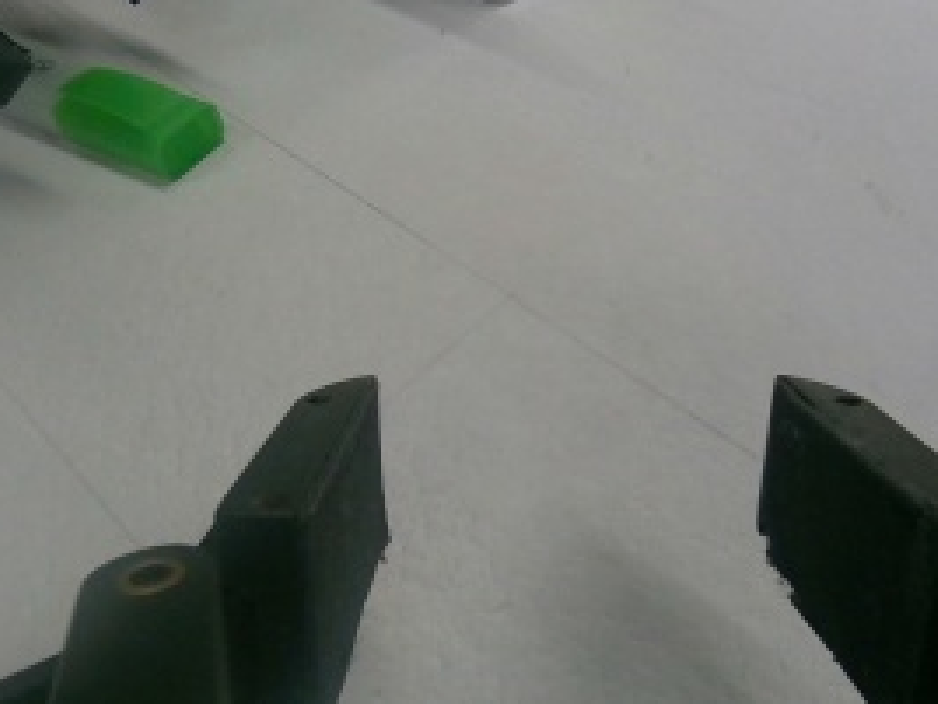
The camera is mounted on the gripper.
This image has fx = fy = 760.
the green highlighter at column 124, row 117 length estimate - 4.3 cm
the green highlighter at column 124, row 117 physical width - 2.4 cm
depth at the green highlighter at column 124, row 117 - 20.1 cm
